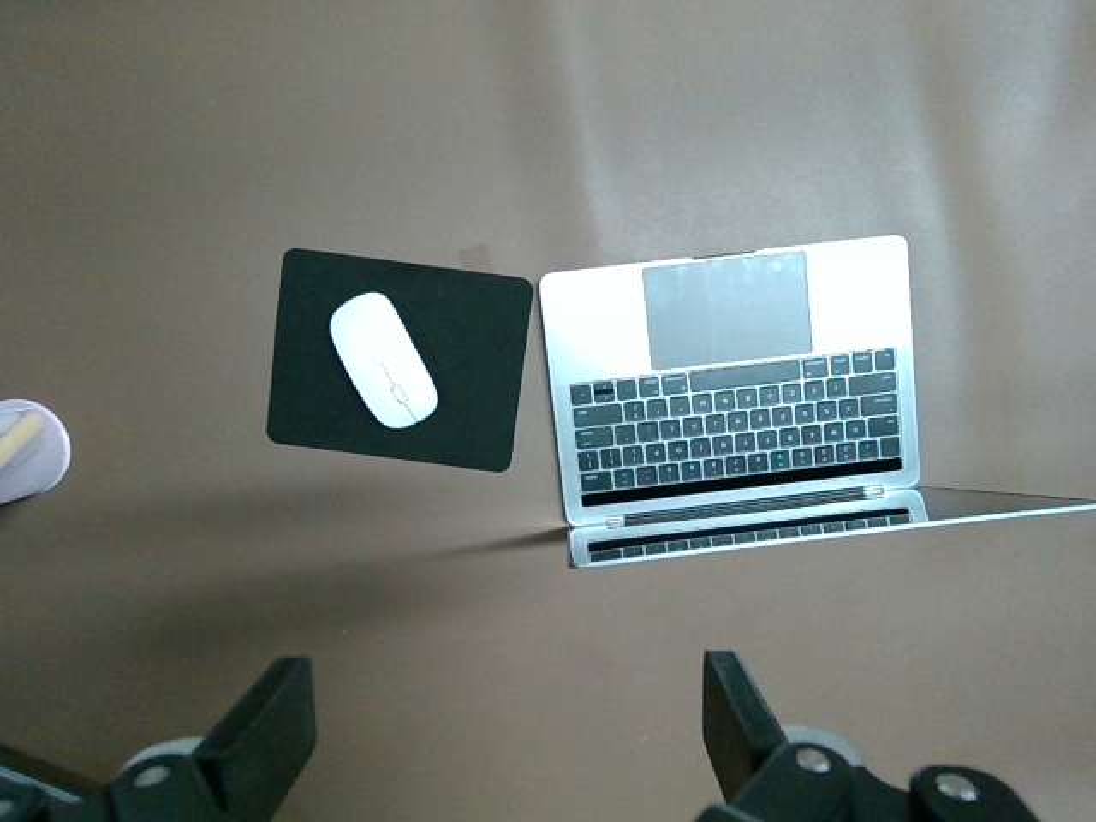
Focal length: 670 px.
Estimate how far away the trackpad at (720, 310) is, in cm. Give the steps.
Physical span ≈ 13.2 cm
Edge pixels: (648, 318), (807, 302)
Apparent span = √((807 − 648)² + (318 − 302)²) = 160 px
Distance from the camera = focal length × physical span ÷ apparent span = 670 × 13.2 ÷ 160 = 55.3 cm
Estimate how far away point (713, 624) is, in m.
0.574
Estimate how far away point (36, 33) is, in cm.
52.2
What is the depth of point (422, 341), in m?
0.548
